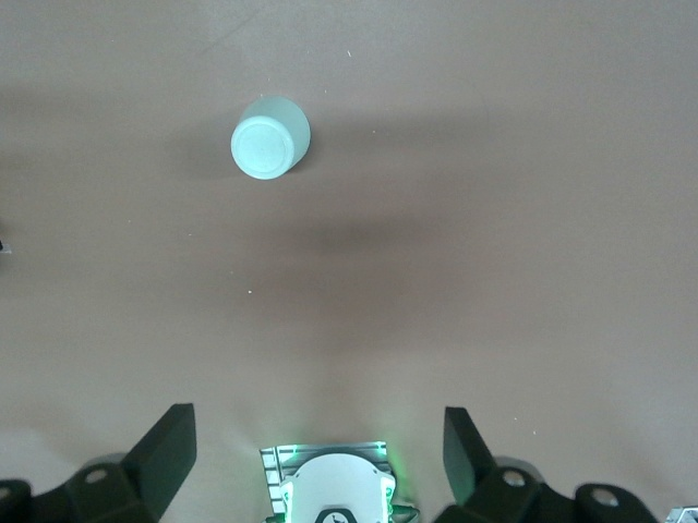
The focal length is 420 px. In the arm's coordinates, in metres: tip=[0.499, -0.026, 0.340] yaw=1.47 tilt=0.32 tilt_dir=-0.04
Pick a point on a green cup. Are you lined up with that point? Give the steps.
Green cup: pixel (271, 138)
Going straight down, the gripper lands at: (332, 188)
Gap right in the picture: about -0.052 m
Gap up in the picture: about 0.067 m
Picture right, in the arm's axes = (cos(yaw), sin(yaw)) = (cos(1.47), sin(1.47)) = (0.101, 0.995)
Picture up, in the arm's axes = (-sin(yaw), cos(yaw)) = (-0.995, 0.101)
Move = gap right * picture right + gap up * picture up = -0.052 * (0.101, 0.995) + 0.067 * (-0.995, 0.101) = (-0.072, -0.045) m
Target = tip + move = (0.499, -0.026) + (-0.072, -0.045) = (0.427, -0.071) m
Distance to move = sqrt((-0.072)^2 + (-0.045)^2) = 0.085 m
Lined up (within 0.02 m)? 0.085 >= 0.02, so no
